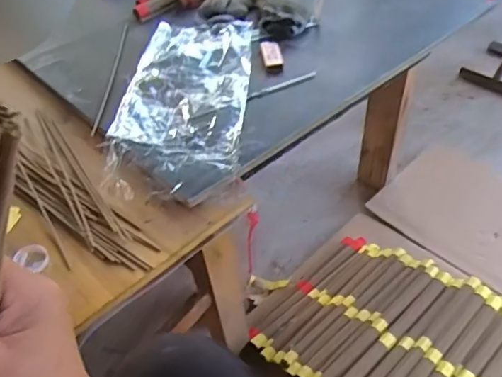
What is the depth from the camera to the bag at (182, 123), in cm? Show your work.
Edge pixels: (181, 25), (181, 201)
Actual size across the line of sight ≈ 25.1 cm
Size in the image = 201 - 25 = 176 px
Focal length ≈ 510 px
Depth = focal length * actual size / size in the image = 510 * 25.1 / 176 = 72.7 cm
